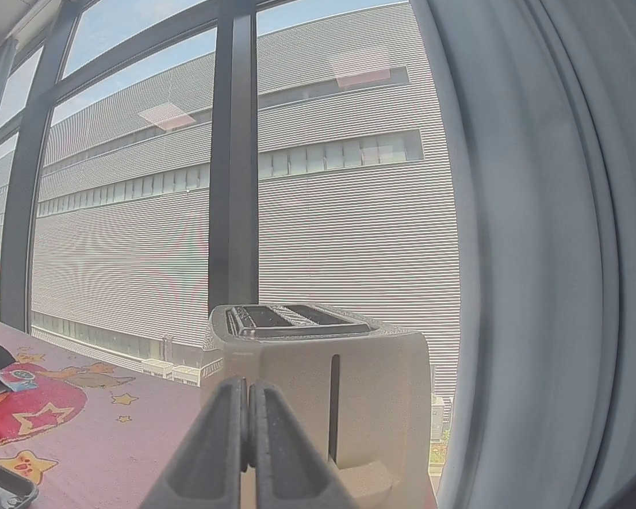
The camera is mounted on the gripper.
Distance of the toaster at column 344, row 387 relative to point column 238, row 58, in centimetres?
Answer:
96.9 centimetres
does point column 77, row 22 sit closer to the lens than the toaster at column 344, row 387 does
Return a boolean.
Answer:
false
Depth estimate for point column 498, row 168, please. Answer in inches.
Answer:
19.4 inches
